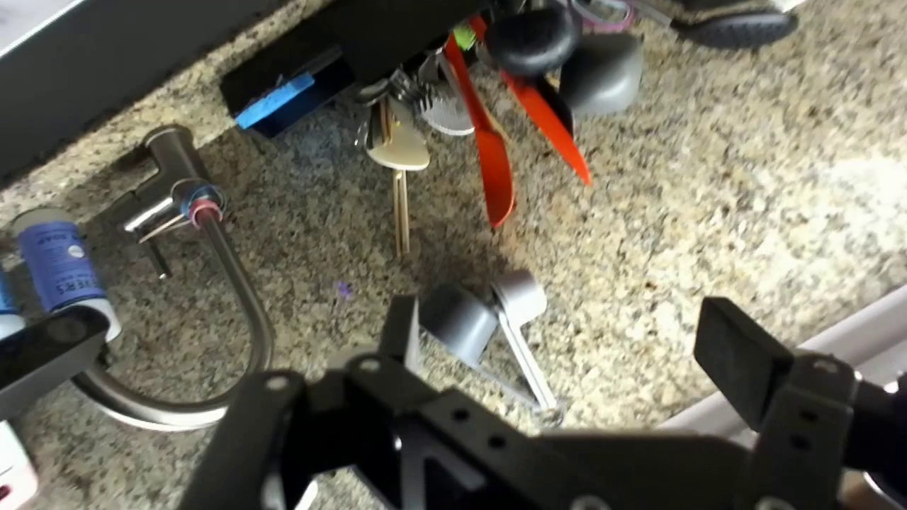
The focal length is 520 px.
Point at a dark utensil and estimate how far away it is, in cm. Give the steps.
Position in the image: (530, 37)
Endpoints: (490, 55), (580, 30)
Size in pixels = √((580 - 490)² + (55 - 30)²) = 93 px
True size ≈ 7.7 cm
Distance from the camera = focal length · true size / size in pixels = 520 · 7.7 / 93 = 43.1 cm
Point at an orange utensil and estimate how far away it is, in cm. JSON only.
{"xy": [492, 151], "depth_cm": 51.3}
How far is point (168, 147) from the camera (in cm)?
62.5
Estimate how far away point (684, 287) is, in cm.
55.8
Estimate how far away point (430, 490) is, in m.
0.101
